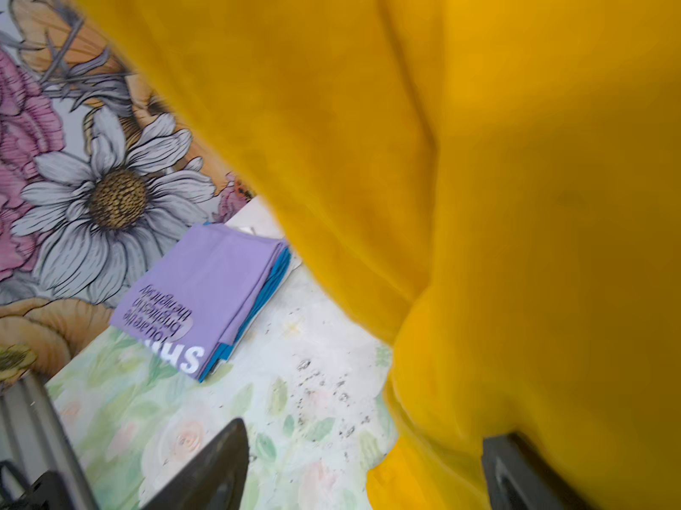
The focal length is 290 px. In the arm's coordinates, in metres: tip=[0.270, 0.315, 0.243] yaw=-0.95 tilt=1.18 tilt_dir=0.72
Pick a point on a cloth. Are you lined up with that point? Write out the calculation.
Cloth: pixel (204, 285)
Going straight down, the gripper lands at: (417, 493)
Offset right in the image ≈ -0.295 m
Offset up in the image ≈ 0.248 m
Image right, in the arm's axes = (cos(yaw), sin(yaw)) = (cos(-0.95), sin(-0.95)) = (0.582, -0.813)
Image up, in the arm's axes = (-sin(yaw), cos(yaw)) = (0.813, 0.582)
Move = offset right × image right + offset up × image up = -0.295 × (0.582, -0.813) + 0.248 × (0.813, 0.582) = (0.030, 0.384) m
New position = tip + move = (0.270, 0.315) + (0.030, 0.384) = (0.300, 0.699) m
Distance to move = √(0.030² + 0.384²) = 0.385 m
Lined up (within 0.02 m)? 0.385 ≥ 0.02, so no
